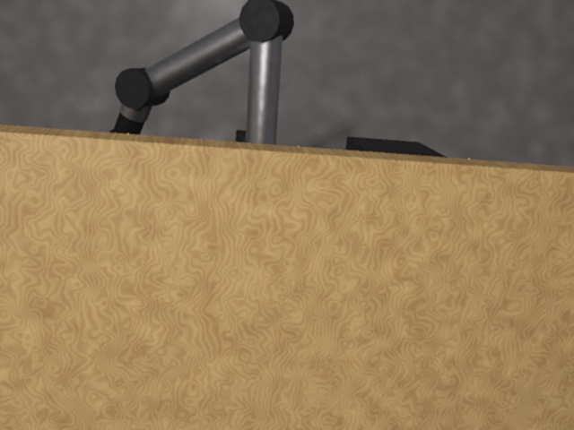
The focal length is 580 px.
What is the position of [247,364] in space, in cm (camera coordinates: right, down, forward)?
(-2.6, 9.6, 37.2)

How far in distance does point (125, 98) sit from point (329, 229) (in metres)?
1.03

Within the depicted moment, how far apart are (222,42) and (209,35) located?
0.132 ft

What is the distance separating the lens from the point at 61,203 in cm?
32.1

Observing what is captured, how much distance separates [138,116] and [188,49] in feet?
0.65

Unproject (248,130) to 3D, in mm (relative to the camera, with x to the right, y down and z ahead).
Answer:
(-82, -182, 1238)

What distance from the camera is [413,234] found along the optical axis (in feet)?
1.19

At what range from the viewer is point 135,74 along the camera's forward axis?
4.085 feet

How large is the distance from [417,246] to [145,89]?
1.01m

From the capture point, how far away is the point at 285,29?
3.890ft

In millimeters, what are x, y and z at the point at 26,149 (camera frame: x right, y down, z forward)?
(-140, -35, 309)

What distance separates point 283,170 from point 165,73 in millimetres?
984

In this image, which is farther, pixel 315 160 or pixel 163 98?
pixel 163 98

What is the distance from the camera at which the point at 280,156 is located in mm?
332

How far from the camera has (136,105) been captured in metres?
1.26

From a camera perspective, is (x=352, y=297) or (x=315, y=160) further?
(x=352, y=297)

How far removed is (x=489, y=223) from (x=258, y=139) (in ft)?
2.95

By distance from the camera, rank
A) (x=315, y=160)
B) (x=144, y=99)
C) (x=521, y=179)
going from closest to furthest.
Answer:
1. (x=315, y=160)
2. (x=521, y=179)
3. (x=144, y=99)

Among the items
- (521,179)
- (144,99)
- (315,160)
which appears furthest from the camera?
(144,99)

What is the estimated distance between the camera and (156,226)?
334mm

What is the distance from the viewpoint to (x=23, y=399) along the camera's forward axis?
35.6cm

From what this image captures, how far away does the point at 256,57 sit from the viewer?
118.6cm
